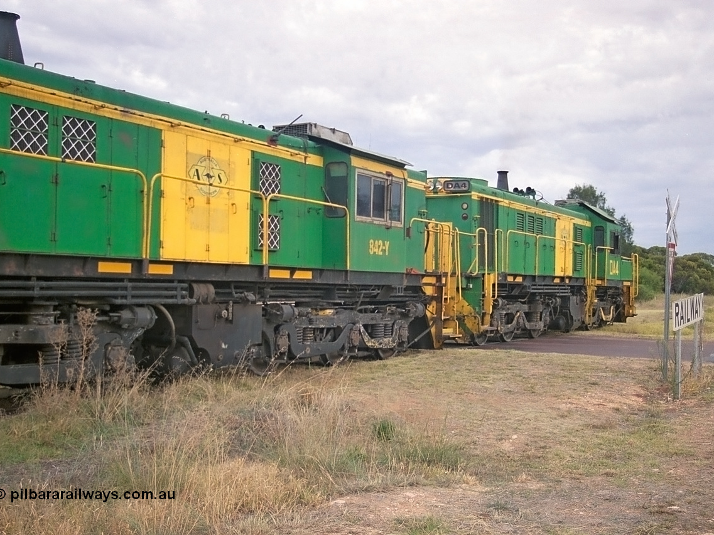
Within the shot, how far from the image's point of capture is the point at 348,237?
12923 millimetres

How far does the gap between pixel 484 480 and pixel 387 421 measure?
1.48m

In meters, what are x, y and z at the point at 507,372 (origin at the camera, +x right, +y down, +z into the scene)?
(2.57, 1.80, 12.57)

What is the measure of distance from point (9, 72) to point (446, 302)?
36.6 feet

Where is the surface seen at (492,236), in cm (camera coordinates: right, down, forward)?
(359, -82, 1949)

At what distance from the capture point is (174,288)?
33.4 feet

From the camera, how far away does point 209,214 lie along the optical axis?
10.6 m

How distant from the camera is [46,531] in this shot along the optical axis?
432cm

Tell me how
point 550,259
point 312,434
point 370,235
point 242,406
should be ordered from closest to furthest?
point 312,434 → point 242,406 → point 370,235 → point 550,259

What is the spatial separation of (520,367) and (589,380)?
1.53m

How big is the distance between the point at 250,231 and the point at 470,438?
5.20 m

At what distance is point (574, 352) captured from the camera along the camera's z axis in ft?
55.4

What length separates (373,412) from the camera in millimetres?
8202

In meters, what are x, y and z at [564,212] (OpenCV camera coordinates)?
(6.95, -1.83, 24.58)

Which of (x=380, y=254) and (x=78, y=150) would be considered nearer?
(x=78, y=150)

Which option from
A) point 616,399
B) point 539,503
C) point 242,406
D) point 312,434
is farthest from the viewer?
point 616,399

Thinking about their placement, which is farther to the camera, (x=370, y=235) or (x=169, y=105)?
(x=370, y=235)

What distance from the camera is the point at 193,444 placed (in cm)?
613

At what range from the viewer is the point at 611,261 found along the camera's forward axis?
26.9m

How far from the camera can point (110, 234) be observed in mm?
9244

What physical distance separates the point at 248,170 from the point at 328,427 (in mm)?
5747

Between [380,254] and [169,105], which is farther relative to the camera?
[380,254]

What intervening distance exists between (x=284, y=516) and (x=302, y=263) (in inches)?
302
